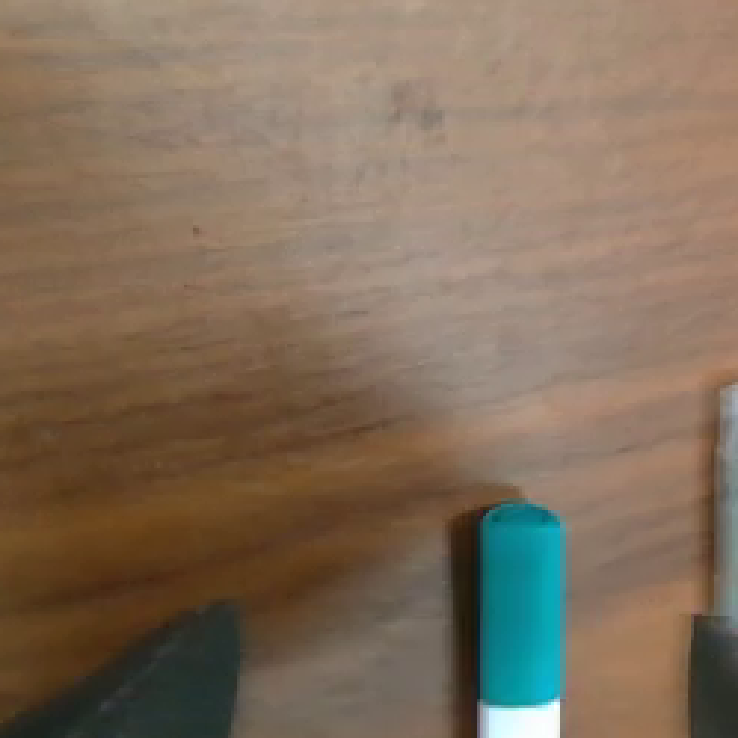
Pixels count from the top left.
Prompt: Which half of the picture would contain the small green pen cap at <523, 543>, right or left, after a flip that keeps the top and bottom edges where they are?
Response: Left.

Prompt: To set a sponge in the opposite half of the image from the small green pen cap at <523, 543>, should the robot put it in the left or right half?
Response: Left.

